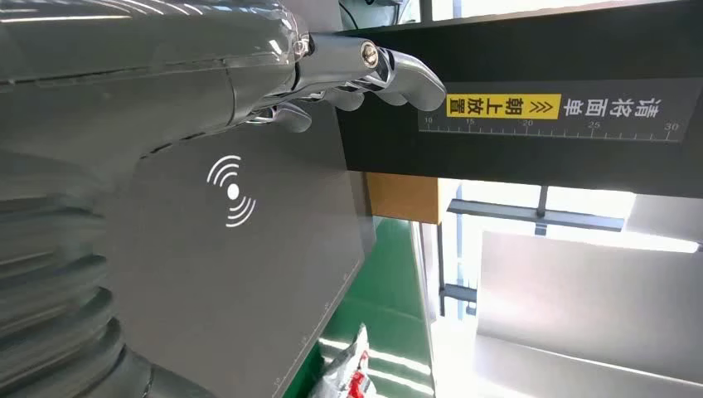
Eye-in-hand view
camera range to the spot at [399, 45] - 11.6 inches
